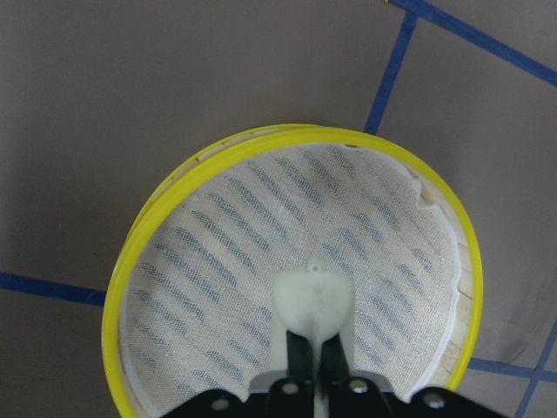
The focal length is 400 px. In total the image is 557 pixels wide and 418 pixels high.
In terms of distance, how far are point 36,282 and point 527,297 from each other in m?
0.372

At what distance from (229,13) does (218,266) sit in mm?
149

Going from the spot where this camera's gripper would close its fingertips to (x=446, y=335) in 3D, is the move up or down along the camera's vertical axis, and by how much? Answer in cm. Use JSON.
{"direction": "down", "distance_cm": 2.7}

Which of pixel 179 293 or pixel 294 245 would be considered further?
pixel 294 245

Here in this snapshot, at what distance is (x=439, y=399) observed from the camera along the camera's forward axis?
10.5 centimetres

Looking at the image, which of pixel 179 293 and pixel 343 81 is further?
pixel 343 81

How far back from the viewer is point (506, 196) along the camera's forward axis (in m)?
0.316

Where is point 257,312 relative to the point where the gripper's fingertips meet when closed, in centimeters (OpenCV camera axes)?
(-2.7, 0.6, 9.1)

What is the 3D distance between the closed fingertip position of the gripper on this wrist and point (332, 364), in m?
0.032

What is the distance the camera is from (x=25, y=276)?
0.234 metres

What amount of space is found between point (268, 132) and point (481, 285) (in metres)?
0.163

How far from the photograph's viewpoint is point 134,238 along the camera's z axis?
19.1 cm

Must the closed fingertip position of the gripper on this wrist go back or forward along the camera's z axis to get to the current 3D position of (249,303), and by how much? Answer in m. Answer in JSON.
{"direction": "forward", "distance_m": 0.089}

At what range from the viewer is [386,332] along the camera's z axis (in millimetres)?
277

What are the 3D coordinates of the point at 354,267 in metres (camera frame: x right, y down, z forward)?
(0.048, 0.040, 0.267)

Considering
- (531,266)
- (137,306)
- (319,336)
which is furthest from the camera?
(531,266)

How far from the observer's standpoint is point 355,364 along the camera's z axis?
275 millimetres

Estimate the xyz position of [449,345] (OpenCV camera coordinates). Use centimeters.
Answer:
(11.2, 9.1, 26.8)

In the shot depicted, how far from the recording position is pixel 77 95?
0.732 ft

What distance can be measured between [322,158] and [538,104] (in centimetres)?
19.1

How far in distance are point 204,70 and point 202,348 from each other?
6.58 inches

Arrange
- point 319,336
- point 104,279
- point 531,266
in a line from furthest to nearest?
point 531,266 > point 104,279 > point 319,336

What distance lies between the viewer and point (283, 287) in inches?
6.51

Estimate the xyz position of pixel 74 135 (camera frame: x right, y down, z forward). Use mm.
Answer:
(-117, -41, 227)

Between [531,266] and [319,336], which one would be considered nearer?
[319,336]

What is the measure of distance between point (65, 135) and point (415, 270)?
23.0cm

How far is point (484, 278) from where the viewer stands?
326 mm
